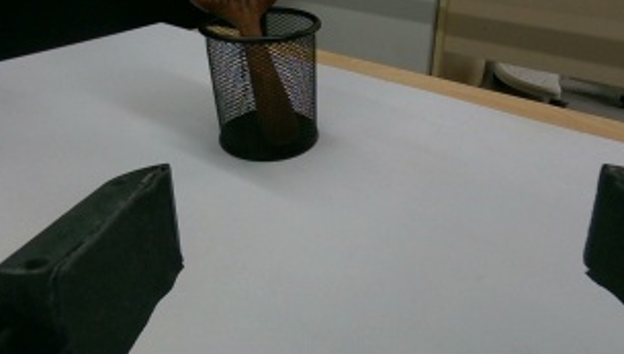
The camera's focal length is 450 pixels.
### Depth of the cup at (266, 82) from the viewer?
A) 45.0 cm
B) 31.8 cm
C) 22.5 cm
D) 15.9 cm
B

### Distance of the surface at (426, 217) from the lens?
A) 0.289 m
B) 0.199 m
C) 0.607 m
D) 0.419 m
A

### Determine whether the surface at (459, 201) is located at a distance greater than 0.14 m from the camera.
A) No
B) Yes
B

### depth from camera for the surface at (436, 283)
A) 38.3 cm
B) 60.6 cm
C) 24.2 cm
C

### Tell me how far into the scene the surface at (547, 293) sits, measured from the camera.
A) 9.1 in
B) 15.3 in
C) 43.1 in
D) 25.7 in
A

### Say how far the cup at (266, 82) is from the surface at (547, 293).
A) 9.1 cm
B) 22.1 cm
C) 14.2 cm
B

